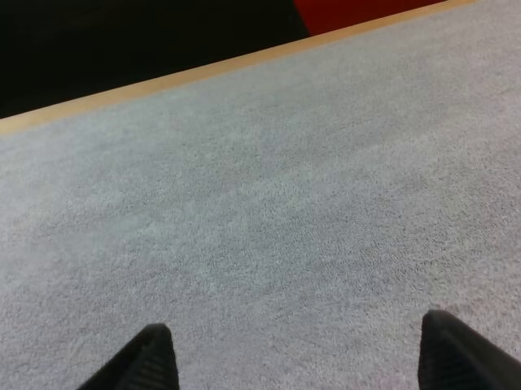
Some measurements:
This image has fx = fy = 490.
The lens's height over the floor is 304 millimetres.
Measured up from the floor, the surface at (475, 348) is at 228 millimetres.
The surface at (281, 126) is 0 millimetres above the floor.
